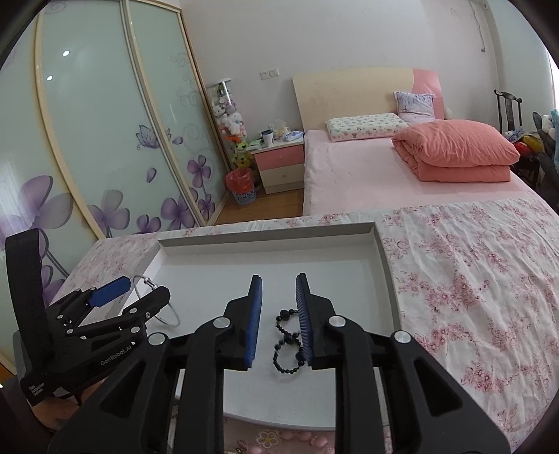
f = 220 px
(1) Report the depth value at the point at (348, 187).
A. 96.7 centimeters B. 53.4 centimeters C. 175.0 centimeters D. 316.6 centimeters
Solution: A. 96.7 centimeters
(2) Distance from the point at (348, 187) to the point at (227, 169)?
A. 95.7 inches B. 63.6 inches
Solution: B. 63.6 inches
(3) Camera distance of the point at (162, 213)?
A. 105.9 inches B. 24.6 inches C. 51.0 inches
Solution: C. 51.0 inches
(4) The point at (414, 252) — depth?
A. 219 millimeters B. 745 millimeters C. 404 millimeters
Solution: A. 219 millimeters
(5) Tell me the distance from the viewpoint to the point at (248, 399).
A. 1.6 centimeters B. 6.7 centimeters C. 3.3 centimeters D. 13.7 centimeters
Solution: D. 13.7 centimeters
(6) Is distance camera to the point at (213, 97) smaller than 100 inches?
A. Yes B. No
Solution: A. Yes
